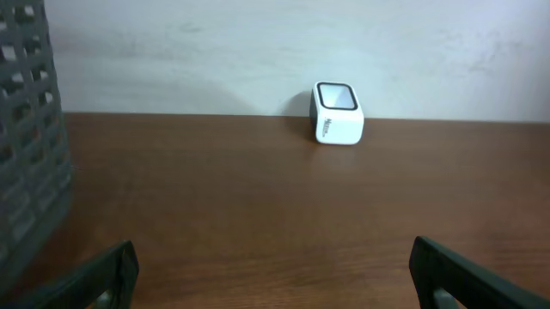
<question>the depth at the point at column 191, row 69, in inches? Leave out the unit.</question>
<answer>22.4</answer>
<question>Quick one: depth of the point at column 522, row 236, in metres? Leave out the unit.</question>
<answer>0.363</answer>
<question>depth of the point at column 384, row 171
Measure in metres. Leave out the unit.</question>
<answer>0.474</answer>
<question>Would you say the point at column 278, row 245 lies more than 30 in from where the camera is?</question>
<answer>no</answer>
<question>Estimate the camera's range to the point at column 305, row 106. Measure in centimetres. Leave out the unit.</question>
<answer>64.6</answer>
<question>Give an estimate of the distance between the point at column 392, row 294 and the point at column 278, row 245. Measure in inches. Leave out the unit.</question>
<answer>4.9</answer>
